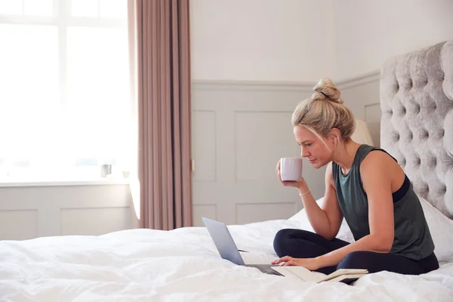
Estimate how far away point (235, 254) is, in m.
1.927
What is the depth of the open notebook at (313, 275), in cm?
164.2
